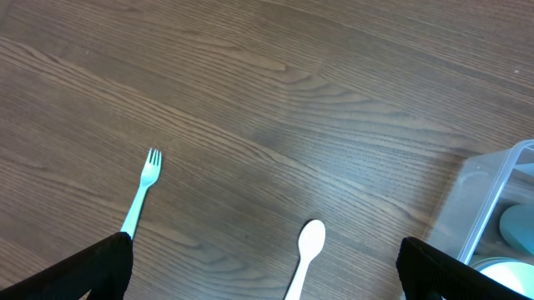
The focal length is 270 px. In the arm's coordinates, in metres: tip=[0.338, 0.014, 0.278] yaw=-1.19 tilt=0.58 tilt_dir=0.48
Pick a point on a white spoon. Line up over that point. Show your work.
White spoon: pixel (312, 237)
Where the gripper would land: (279, 199)
Error right in the picture: about 0.044 m
Error up in the picture: about -0.048 m
Picture right, in the arm's axes = (cos(yaw), sin(yaw)) = (cos(-1.19), sin(-1.19)) = (0.372, -0.928)
Picture up, in the arm's axes = (-sin(yaw), cos(yaw)) = (0.928, 0.372)
Move = error right * picture right + error up * picture up = 0.044 * (0.372, -0.928) + (-0.048) * (0.928, 0.372) = (-0.028, -0.059) m
Target = tip + move = (0.338, 0.014) + (-0.028, -0.059) = (0.310, -0.045) m
Distance to move = sqrt((-0.028)^2 + (-0.059)^2) = 0.065 m
Lined up already (within 0.02 m)? 0.065 >= 0.02, so no
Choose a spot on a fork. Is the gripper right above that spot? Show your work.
Fork: pixel (153, 165)
Where the gripper would land: (279, 199)
Error right in the picture: about -0.182 m
Error up in the picture: about 0.046 m
Picture right, in the arm's axes = (cos(yaw), sin(yaw)) = (cos(-1.19), sin(-1.19)) = (0.372, -0.928)
Picture up, in the arm's axes = (-sin(yaw), cos(yaw)) = (0.928, 0.372)
Move = error right * picture right + error up * picture up = -0.182 * (0.372, -0.928) + 0.046 * (0.928, 0.372) = (-0.025, 0.186) m
Target = tip + move = (0.338, 0.014) + (-0.025, 0.186) = (0.313, 0.200) m
Distance to move = sqrt((-0.025)^2 + 0.186^2) = 0.188 m
Lined up (within 0.02 m)? 0.188 >= 0.02, so no
